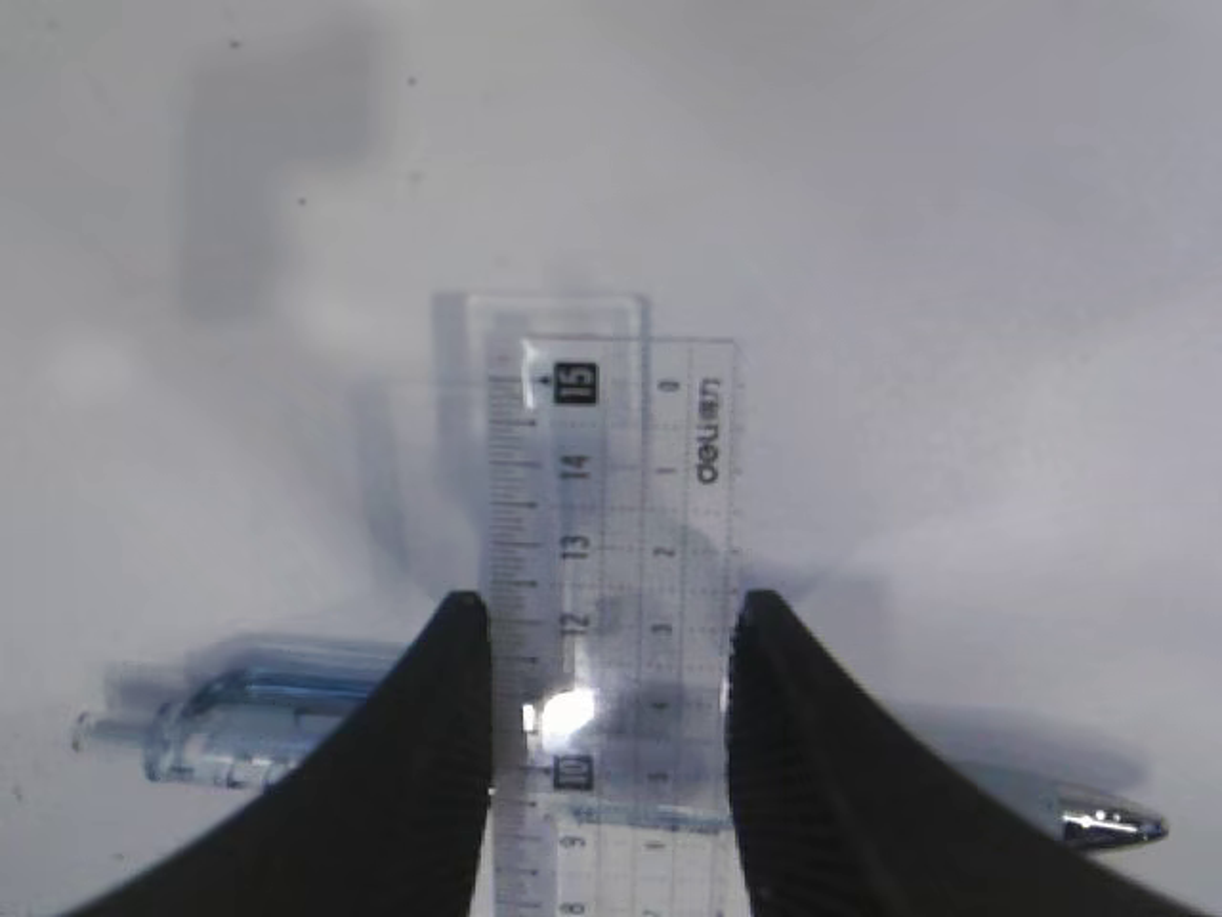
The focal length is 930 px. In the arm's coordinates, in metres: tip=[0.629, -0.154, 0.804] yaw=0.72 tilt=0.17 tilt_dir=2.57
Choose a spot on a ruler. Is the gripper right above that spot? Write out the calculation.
Ruler: at (611, 574)
Spot straight below the gripper: (607, 600)
Offset right in the picture ≈ 0.000 m
Offset up in the picture ≈ 0.004 m
Picture right, in the arm's axes = (cos(yaw), sin(yaw)) = (cos(0.72), sin(0.72)) = (0.752, 0.659)
Picture up, in the arm's axes = (-sin(yaw), cos(yaw)) = (-0.659, 0.752)
Move = offset right * picture right + offset up * picture up = 0.000 * (0.752, 0.659) + 0.004 * (-0.659, 0.752) = (-0.003, 0.003) m
Goal = tip + move = (0.629, -0.154) + (-0.003, 0.003) = (0.626, -0.151) m
Distance to move = sqrt((-0.003)^2 + 0.003^2) = 0.004 m
Lined up (within 0.02 m)? 0.004 < 0.02, so yes
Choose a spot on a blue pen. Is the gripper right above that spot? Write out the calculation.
Blue pen: at (251, 715)
Spot straight below the gripper: (607, 600)
Offset right in the picture ≈ -0.051 m
Offset up in the picture ≈ -0.020 m
Picture right, in the arm's axes = (cos(yaw), sin(yaw)) = (cos(0.72), sin(0.72)) = (0.752, 0.659)
Picture up, in the arm's axes = (-sin(yaw), cos(yaw)) = (-0.659, 0.752)
Move = offset right * picture right + offset up * picture up = -0.051 * (0.752, 0.659) + (-0.020) * (-0.659, 0.752) = (-0.025, -0.049) m
Goal = tip + move = (0.629, -0.154) + (-0.025, -0.049) = (0.604, -0.203) m
Distance to move = sqrt((-0.025)^2 + (-0.049)^2) = 0.055 m
Lined up (within 0.02 m)? 0.055 >= 0.02, so no
